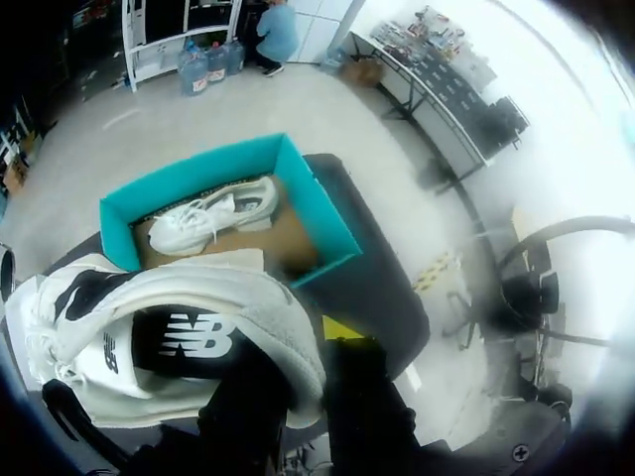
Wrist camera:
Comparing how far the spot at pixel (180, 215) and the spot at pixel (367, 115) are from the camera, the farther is the spot at pixel (367, 115).
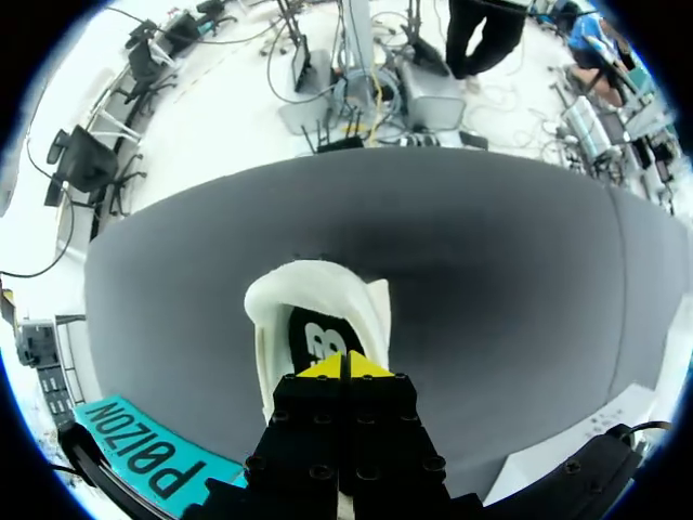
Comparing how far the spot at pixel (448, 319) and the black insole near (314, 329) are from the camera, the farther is the spot at pixel (448, 319).
